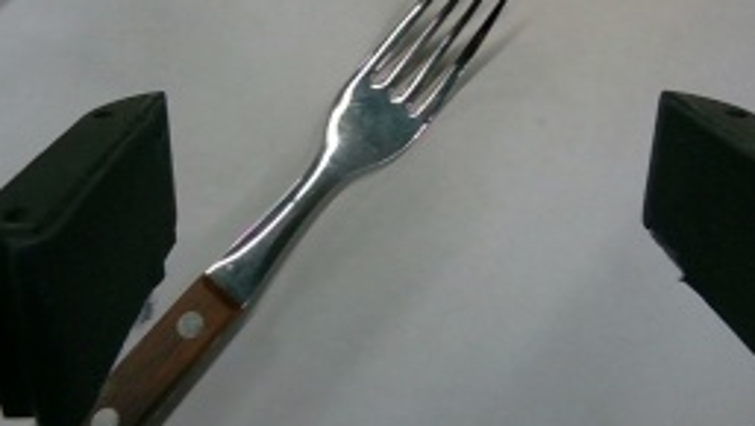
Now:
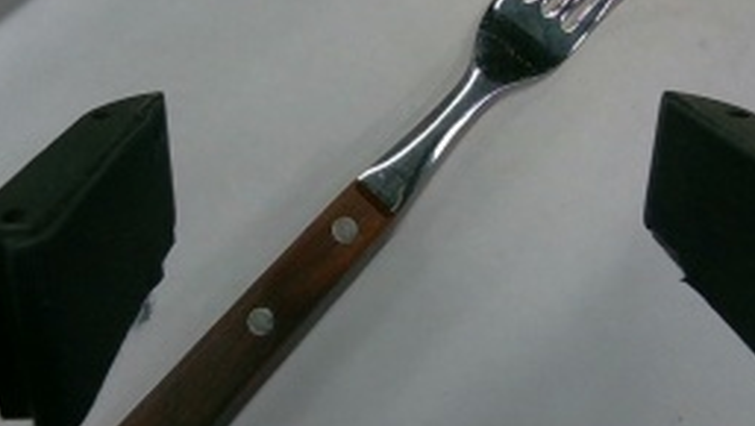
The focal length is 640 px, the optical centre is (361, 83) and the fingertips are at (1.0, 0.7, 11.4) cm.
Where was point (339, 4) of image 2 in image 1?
[195, 95]
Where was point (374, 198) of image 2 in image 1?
[221, 291]
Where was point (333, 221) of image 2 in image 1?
[180, 316]
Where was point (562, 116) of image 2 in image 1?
[408, 198]
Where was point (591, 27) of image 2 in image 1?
[436, 111]
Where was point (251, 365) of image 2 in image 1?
out of view
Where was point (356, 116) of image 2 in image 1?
[209, 207]
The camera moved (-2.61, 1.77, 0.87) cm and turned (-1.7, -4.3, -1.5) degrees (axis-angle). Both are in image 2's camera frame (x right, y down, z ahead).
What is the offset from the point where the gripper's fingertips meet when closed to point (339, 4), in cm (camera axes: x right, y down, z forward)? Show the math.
Same point in image 1: (195, 95)
Lens distortion: small
Corrected for the turn = (195, 95) rotated by (1.7, 4.3, 1.5) degrees = (245, 72)
Shift in x = 245 - 339 = -94 px
Pixels from centre = 245 - 361 = -116 px
Depth = (focal length * move right - pixels from centre * move ahead) / shift = (640 * (-2.61) - (-116) * 0.87) / (-94) = (-1670.4 - (-100.92)) / (-94) = -1569.48 / (-94) = 16.7 cm
Right of the camera = (x - centre x) * depth / focal length = (339 - 361) * 16.7 / 640 = -0.6 cm
Down from the camera = (y - centre y) * depth / focal length = (4 - 83) * 16.7 / 640 = -2.1 cm
From the fingertips = (right, down, depth) - fingertips = (-0.6, -2.1, 16.7) - (1.0, 0.7, 11.4) = (-1.6, -2.8, 5.3) cm
Would closing now pinch that exact spot? no
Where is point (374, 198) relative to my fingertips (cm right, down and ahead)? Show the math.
Same point in image 1: (221, 291)
Lens distortion: small
Corrected for the turn = (221, 291) rotated by (1.7, 4.3, 1.5) degrees = (267, 265)
Shift in x = 267 - 374 = -107 px
Pixels from centre = 267 - 361 = -94 px
Depth = (focal length * move right - pixels from centre * move ahead) / shift = (640 * (-2.61) - (-94) * 0.87) / (-107) = (-1670.4 - (-81.78)) / (-107) = -1588.62 / (-107) = 14.8 cm
Right of the camera = (x - centre x) * depth / focal length = (374 - 361) * 14.8 / 640 = 0.3 cm
Down from the camera = (y - centre y) * depth / focal length = (198 - 83) * 14.8 / 640 = 2.7 cm
From the fingertips = (right, down, depth) - fingertips = (0.3, 2.7, 14.8) - (1.0, 0.7, 11.4) = (-0.7, 2.0, 3.4) cm
Would closing now pinch that exact spot? no
